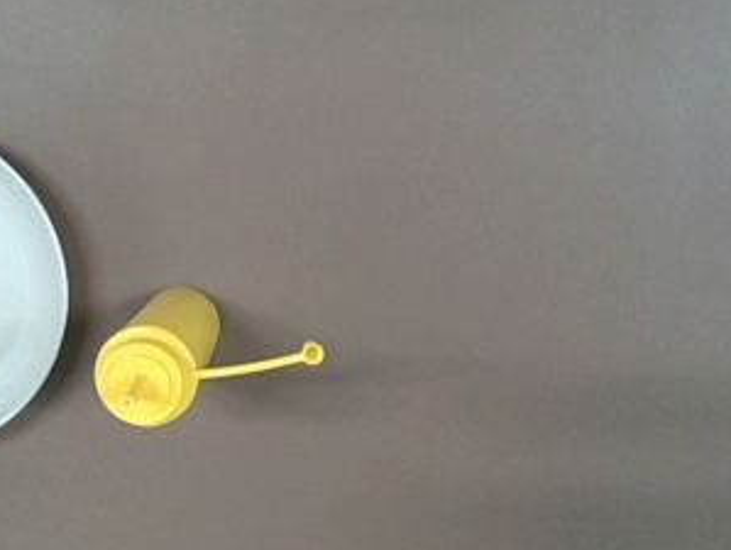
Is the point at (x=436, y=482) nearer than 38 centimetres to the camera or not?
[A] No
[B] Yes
A
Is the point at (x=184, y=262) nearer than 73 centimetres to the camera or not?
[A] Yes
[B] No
A
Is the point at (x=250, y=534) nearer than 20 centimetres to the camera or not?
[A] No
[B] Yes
A
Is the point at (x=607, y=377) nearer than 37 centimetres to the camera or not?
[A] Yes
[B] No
B
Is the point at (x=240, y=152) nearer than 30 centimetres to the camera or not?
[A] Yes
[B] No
B
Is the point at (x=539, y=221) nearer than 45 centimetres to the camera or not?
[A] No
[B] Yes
A
